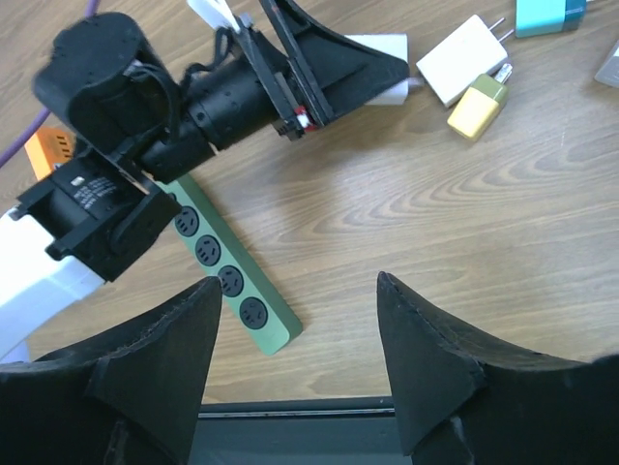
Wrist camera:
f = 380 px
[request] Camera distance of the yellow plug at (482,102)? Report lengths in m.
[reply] 0.296 m.
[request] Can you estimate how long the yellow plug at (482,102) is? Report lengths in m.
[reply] About 0.067 m.
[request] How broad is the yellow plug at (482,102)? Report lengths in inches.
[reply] Probably around 1.2 in.
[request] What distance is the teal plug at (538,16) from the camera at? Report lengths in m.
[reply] 0.289 m from the camera.
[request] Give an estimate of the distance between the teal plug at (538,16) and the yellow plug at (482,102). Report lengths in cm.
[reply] Somewhere around 7.5 cm.
